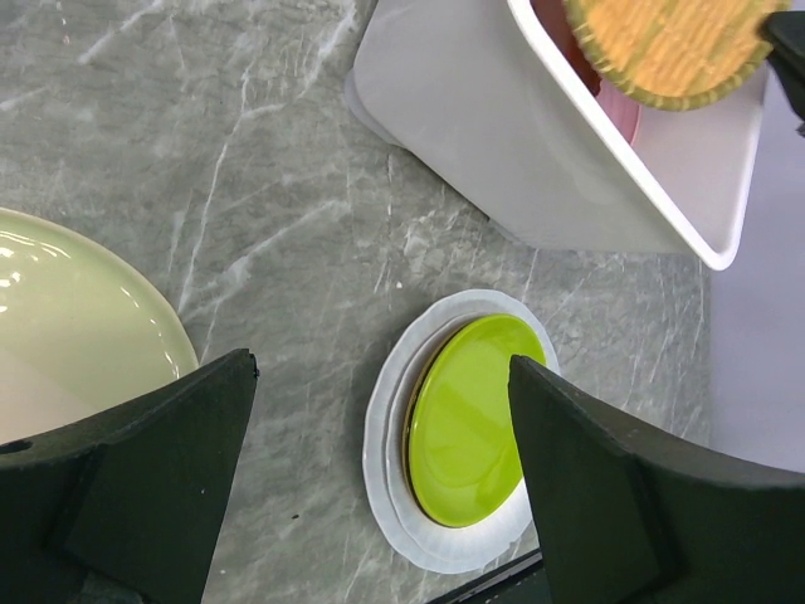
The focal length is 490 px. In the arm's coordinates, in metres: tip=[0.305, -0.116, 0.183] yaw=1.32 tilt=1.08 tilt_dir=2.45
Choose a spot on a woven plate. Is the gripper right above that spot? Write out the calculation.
Woven plate: at (677, 55)
Where the gripper would land: (206, 344)
Offset right in the picture ≈ 0.220 m
Offset up in the picture ≈ 0.176 m
Picture right, in the arm's axes = (cos(yaw), sin(yaw)) = (cos(1.32), sin(1.32)) = (0.248, 0.969)
Picture up, in the arm's axes = (-sin(yaw), cos(yaw)) = (-0.969, 0.248)
Move = offset right · picture right + offset up · picture up = 0.220 · (0.248, 0.969) + 0.176 · (-0.969, 0.248) = (-0.116, 0.257) m
Target = tip + move = (0.305, -0.116) + (-0.116, 0.257) = (0.189, 0.141) m
Distance to move = √((-0.116)² + 0.257²) = 0.282 m
Lined up (within 0.02 m)? 0.282 ≥ 0.02, so no
